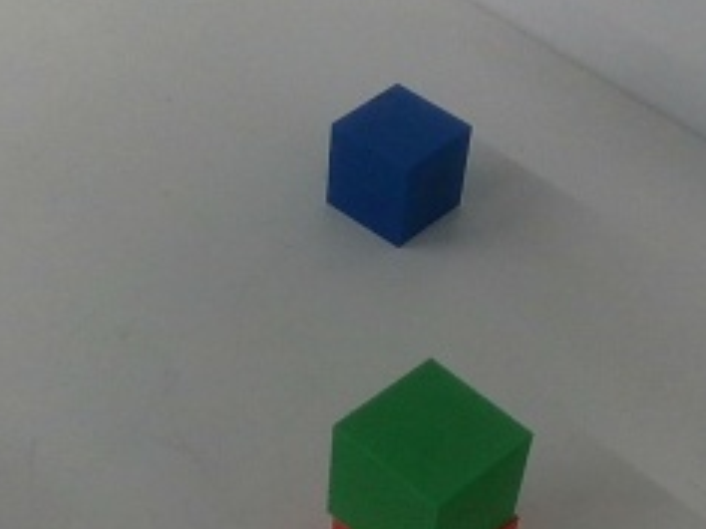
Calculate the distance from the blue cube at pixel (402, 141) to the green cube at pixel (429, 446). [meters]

0.238 meters

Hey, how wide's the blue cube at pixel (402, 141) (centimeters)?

7.6 centimeters

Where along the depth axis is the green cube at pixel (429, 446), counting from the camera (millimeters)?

471 millimeters

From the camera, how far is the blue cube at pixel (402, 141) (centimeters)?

66.2 centimeters

